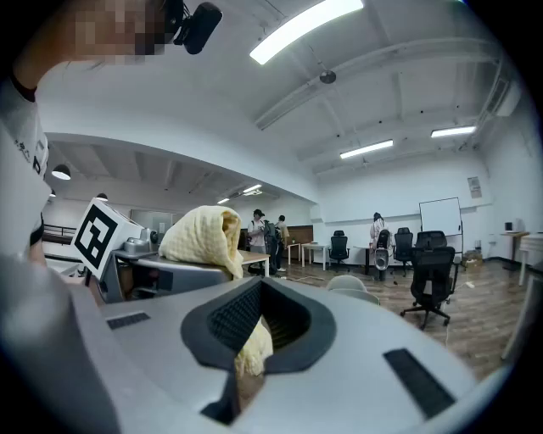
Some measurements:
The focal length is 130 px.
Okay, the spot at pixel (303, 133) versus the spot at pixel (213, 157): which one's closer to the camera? The spot at pixel (213, 157)
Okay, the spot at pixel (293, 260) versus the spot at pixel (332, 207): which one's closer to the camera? The spot at pixel (332, 207)
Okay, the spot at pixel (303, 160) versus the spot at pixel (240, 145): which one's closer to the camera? The spot at pixel (240, 145)
